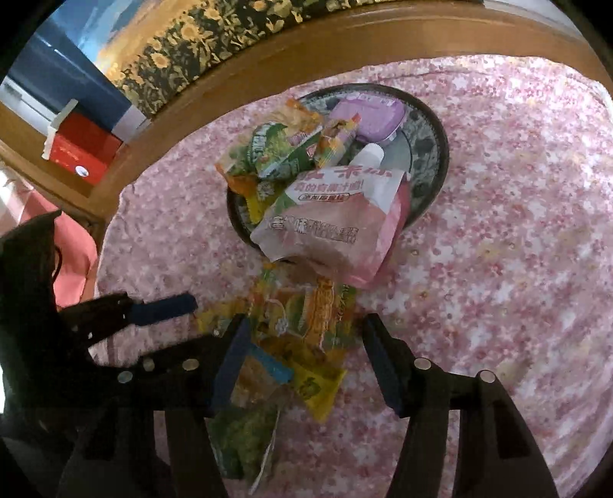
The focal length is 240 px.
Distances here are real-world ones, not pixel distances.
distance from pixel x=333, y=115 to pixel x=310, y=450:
23 cm
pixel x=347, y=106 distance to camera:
16 cm
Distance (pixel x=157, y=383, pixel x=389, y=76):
26 cm
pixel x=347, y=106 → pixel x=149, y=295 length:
27 cm
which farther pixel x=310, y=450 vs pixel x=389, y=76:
pixel x=389, y=76
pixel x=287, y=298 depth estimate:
13 cm
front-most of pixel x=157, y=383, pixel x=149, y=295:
pixel x=157, y=383
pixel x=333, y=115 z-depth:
16 cm
